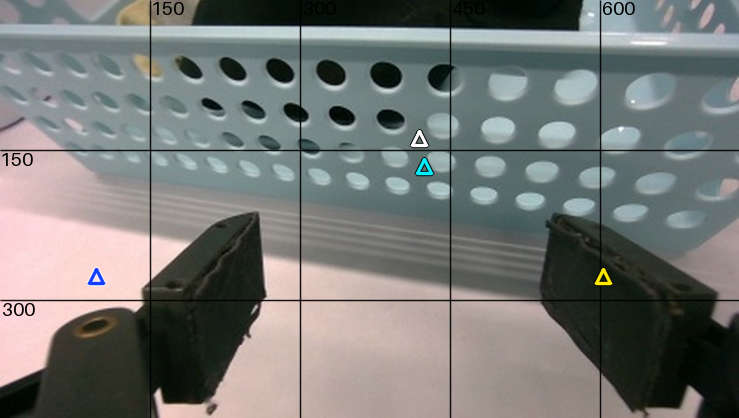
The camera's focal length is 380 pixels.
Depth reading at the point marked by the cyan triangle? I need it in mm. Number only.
123
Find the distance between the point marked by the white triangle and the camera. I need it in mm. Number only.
113
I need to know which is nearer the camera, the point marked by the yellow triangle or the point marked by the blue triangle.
point marked by the yellow triangle
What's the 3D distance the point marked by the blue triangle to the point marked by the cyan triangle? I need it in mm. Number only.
142
